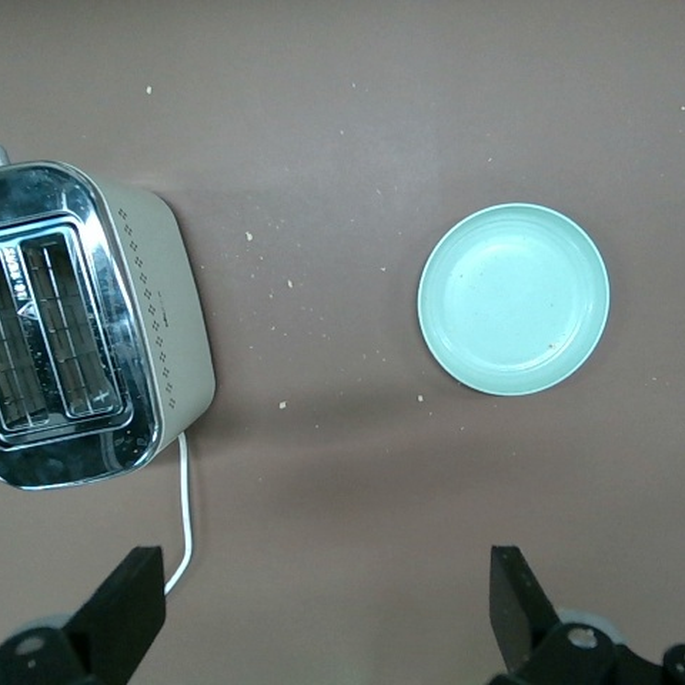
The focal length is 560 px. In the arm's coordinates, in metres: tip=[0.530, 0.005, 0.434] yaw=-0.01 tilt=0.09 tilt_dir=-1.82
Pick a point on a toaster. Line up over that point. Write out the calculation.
Toaster: pixel (56, 278)
Where the gripper would land: (363, 335)
Error right in the picture ≈ -0.240 m
Error up in the picture ≈ 0.073 m
Picture right, in the arm's axes = (cos(yaw), sin(yaw)) = (cos(-0.01), sin(-0.01)) = (1.000, -0.010)
Picture up, in the arm's axes = (-sin(yaw), cos(yaw)) = (0.010, 1.000)
Move = error right · picture right + error up · picture up = -0.240 · (1.000, -0.010) + 0.073 · (0.010, 1.000) = (-0.239, 0.075) m
Target = tip + move = (0.530, 0.005) + (-0.239, 0.075) = (0.291, 0.080) m
Length of the move = √((-0.239)² + 0.075²) = 0.250 m
Lined up before moving (within 0.02 m)? 0.250 ≥ 0.02, so no
